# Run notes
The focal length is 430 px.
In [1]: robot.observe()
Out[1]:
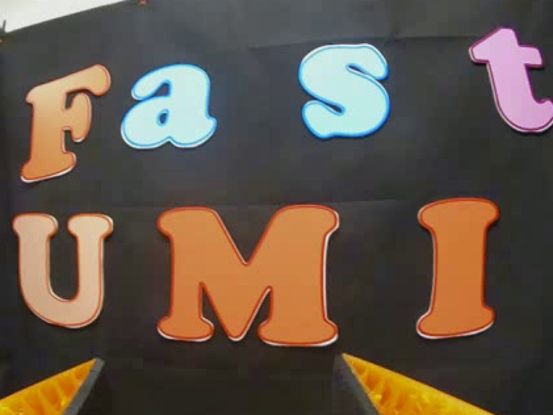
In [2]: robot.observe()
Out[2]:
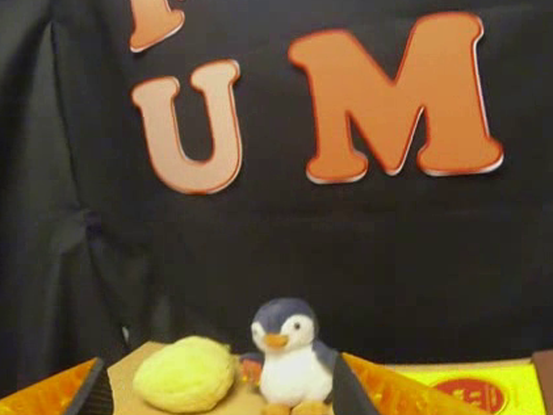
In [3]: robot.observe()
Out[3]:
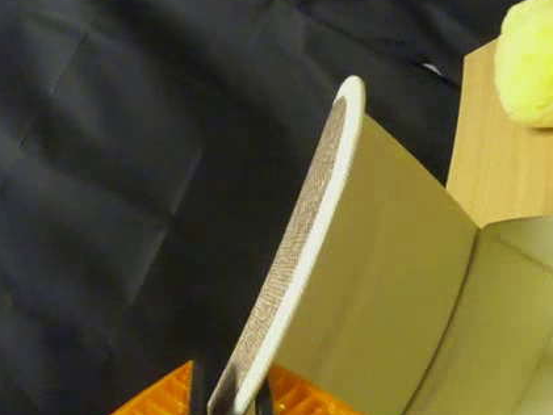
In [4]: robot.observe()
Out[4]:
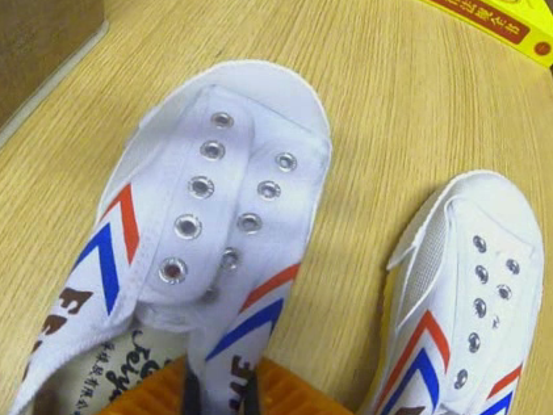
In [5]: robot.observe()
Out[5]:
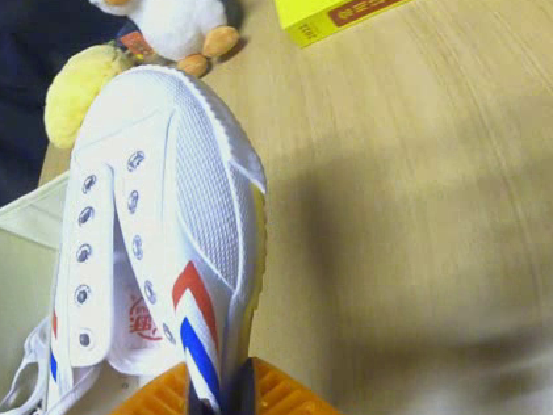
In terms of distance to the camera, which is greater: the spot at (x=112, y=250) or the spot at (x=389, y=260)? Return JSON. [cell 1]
{"answer": "spot at (x=112, y=250)"}
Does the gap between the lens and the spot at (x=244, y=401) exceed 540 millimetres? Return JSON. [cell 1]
{"answer": true}
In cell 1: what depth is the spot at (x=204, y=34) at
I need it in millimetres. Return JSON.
{"answer_mm": 974}
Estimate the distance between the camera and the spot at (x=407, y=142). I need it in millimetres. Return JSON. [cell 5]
{"answer_mm": 337}
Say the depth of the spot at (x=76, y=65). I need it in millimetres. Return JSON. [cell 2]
{"answer_mm": 1097}
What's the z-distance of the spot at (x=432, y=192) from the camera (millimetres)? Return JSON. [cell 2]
{"answer_mm": 732}
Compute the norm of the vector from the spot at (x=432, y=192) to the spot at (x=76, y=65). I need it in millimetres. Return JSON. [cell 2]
{"answer_mm": 1031}
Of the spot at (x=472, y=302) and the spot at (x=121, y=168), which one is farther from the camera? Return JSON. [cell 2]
{"answer": "spot at (x=121, y=168)"}
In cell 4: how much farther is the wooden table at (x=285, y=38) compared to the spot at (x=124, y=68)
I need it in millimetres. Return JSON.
{"answer_mm": 46}
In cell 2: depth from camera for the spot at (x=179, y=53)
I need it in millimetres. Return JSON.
{"answer_mm": 931}
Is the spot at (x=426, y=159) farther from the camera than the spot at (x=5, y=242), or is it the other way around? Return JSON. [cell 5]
{"answer": "spot at (x=5, y=242)"}
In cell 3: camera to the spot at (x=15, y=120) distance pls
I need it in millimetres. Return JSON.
{"answer_mm": 804}
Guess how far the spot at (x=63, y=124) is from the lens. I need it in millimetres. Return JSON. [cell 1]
{"answer_mm": 1010}
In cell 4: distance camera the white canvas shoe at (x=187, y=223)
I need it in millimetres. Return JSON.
{"answer_mm": 136}
